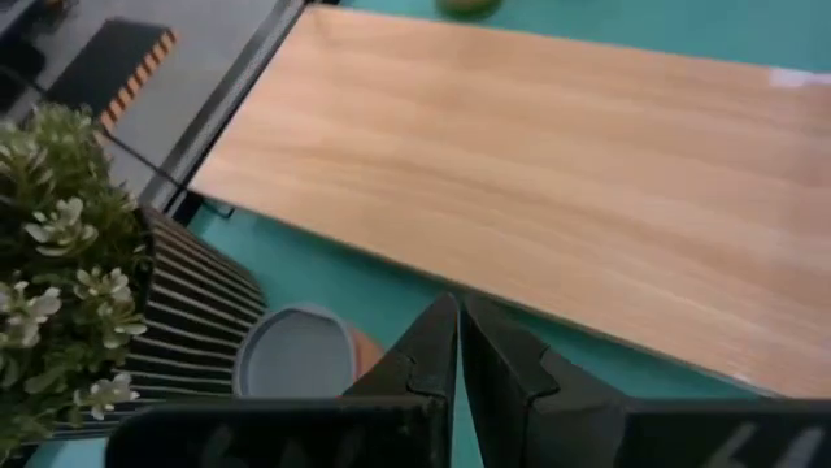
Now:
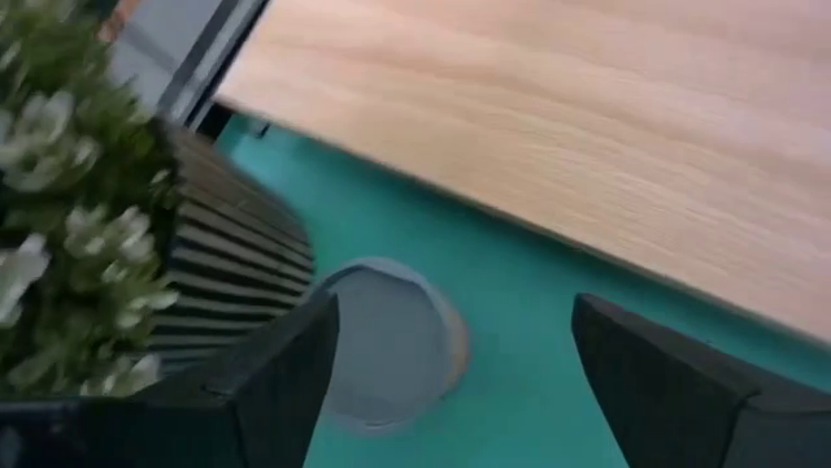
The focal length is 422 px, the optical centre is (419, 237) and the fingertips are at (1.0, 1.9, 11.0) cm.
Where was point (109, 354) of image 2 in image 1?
[96, 370]
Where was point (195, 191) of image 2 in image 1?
[164, 260]
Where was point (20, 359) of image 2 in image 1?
[34, 374]
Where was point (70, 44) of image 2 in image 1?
[85, 163]
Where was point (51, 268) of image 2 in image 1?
[62, 309]
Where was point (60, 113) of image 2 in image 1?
[75, 207]
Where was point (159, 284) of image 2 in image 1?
[136, 317]
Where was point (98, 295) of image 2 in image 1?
[89, 330]
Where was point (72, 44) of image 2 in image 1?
[86, 163]
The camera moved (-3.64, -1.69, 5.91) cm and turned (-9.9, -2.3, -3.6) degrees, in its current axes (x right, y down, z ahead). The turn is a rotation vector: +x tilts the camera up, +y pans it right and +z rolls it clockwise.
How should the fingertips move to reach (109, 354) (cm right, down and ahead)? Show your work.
In image 1: (96, 370)
Lens distortion: small
Corrected for the turn = (96, 370) rotated by (9.9, 2.3, 3.6) degrees = (127, 272)
Parallax in y = 272 − 354 = -82 px
Pixels from centre = 272 − 237 = 35 px
Depth = (focal length × move down − pixels from centre × move ahead) ÷ parallax = (422 × (-1.69) − 35 × 5.91) ÷ (-82) = (-713.18 − 206.85) ÷ (-82) = -920.03 ÷ (-82) = 11.2 cm
Right of the camera = (x − centre x) × depth ÷ focal length = (109 − 419) × 11.2 ÷ 422 = -8.2 cm
Down from the camera = (y − centre y) × depth ÷ focal length = (354 − 237) × 11.2 ÷ 422 = 3.1 cm
Offset = (right, down, depth) − fingertips = (-8.2, 3.1, 11.2) − (1.0, 1.9, 11.0) = (-9.2, 1.2, 0.2) cm
Would the fingertips close on that exact spot? no
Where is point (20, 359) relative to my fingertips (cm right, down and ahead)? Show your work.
In image 1: (34, 374)
Lens distortion: small
Corrected for the turn = (34, 374) rotated by (9.9, 2.3, 3.6) degrees = (71, 272)
Parallax in y = 272 − 359 = -87 px
Pixels from centre = 272 − 237 = 35 px
Depth = (focal length × move down − pixels from centre × move ahead) ÷ parallax = (422 × (-1.69) − 35 × 5.91) ÷ (-87) = (-713.18 − 206.85) ÷ (-87) = -920.03 ÷ (-87) = 10.6 cm
Right of the camera ≈ -10.2 cm
Down from the camera ≈ 3.1 cm
Offset = (right, down, depth) − fingertips = (-10.2, 3.1, 10.6) − (1.0, 1.9, 11.0) = (-11.2, 1.2, -0.4) cm
Would the fingertips close on that exact spot? no
